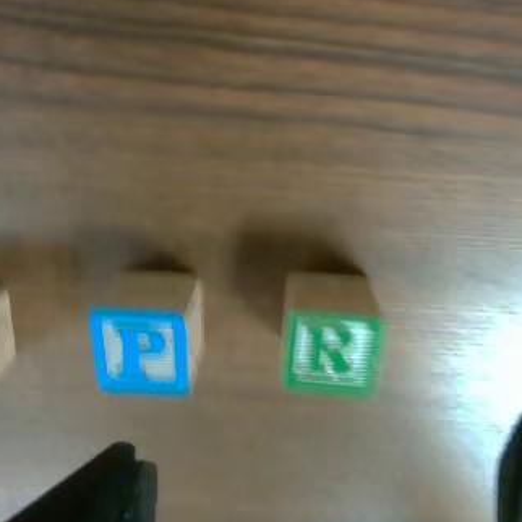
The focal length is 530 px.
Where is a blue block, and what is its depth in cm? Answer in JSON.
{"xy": [141, 342], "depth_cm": 16.7}
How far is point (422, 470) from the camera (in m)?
0.232
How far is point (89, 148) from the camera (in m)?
0.171
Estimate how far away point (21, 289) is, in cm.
19.3
